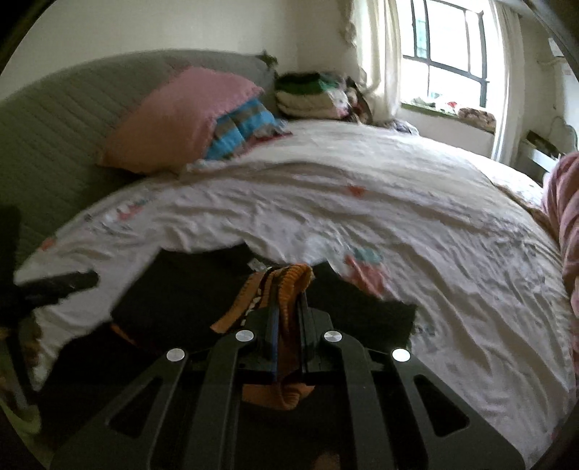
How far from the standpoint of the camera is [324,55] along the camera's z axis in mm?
1903

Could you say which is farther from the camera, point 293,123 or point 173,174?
point 293,123

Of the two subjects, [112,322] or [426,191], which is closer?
[112,322]

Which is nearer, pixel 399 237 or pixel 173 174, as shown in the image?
pixel 399 237

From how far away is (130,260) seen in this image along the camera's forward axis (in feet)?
1.138

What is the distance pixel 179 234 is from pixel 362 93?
7.758ft

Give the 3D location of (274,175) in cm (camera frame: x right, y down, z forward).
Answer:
(-3.4, -16.1, 56.1)

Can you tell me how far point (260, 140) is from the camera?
88.4cm

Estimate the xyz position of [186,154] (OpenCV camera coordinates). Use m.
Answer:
(-0.311, -0.256, 0.595)

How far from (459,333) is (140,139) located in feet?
3.042

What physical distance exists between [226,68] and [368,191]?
1.236 meters

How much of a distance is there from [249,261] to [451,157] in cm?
118.4

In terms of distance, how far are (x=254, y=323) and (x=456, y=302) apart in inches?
12.04

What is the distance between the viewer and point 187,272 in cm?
31.6

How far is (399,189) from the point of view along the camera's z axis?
0.513 m

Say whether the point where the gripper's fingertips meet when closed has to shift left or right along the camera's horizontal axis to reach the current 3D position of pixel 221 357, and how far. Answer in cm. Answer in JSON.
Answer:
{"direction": "left", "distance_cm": 2.3}

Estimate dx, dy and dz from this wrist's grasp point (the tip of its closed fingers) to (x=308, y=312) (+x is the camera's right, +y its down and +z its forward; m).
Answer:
(0.008, -0.004, -0.038)

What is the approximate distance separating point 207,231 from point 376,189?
0.392m

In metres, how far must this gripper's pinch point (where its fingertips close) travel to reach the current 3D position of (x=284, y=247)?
0.247

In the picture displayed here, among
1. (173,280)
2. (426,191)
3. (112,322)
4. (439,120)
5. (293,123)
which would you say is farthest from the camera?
(439,120)

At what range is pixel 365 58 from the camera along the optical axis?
1.724 m

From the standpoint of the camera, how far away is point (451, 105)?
1.759m

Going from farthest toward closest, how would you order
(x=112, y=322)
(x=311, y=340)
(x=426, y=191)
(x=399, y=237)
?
(x=426, y=191), (x=399, y=237), (x=112, y=322), (x=311, y=340)

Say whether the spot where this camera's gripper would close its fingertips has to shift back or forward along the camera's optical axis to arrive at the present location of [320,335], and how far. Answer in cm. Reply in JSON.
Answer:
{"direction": "back", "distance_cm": 5.2}

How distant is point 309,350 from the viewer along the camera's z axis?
7.0cm

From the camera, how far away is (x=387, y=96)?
1777 mm

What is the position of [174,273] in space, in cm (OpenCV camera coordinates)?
(-17.7, 5.6, 31.2)
